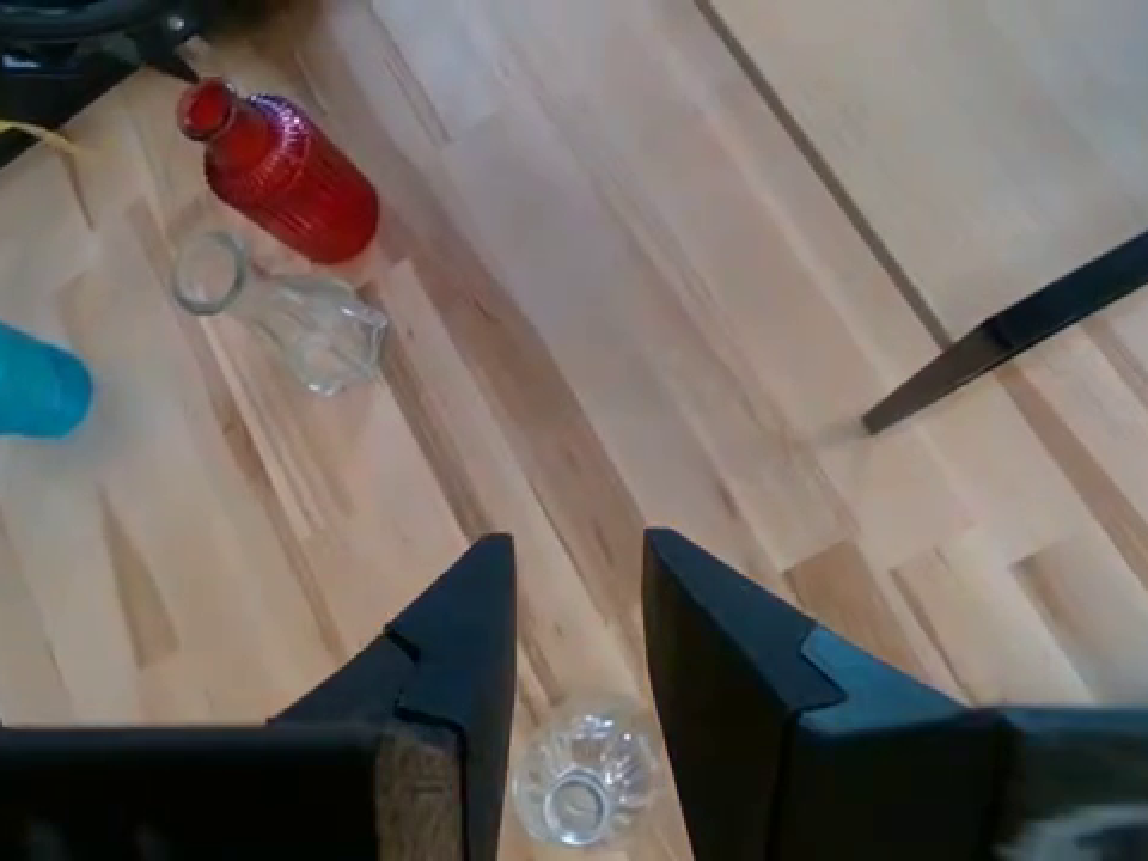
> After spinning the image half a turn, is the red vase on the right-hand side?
yes
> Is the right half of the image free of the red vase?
yes
